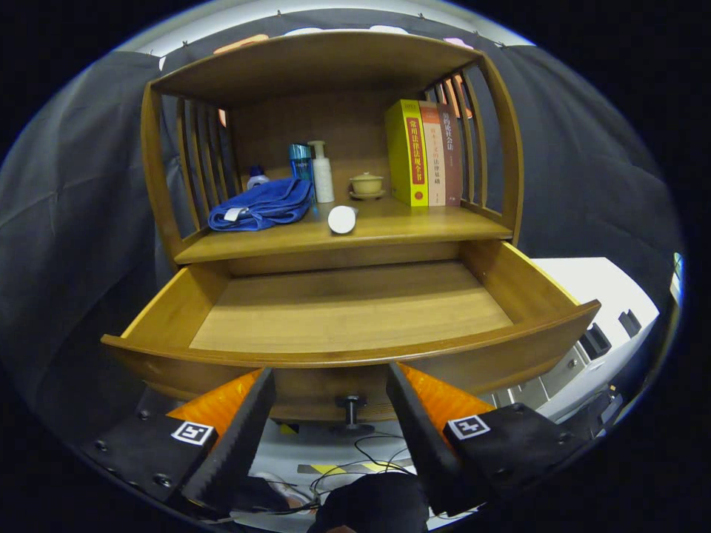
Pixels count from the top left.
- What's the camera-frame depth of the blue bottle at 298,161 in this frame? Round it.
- Roughly 22 in.
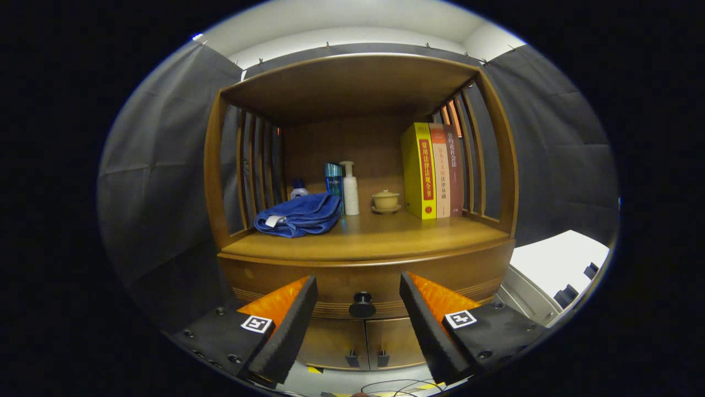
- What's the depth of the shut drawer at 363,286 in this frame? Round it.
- Roughly 10 in.
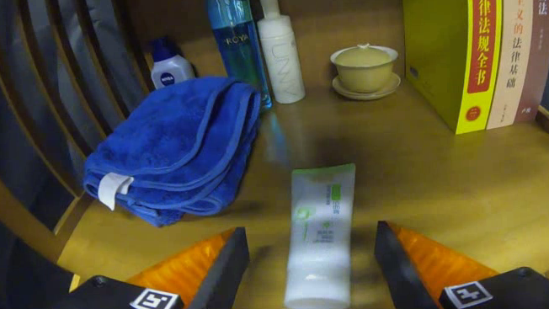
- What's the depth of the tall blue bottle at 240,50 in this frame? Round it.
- Roughly 13 in.
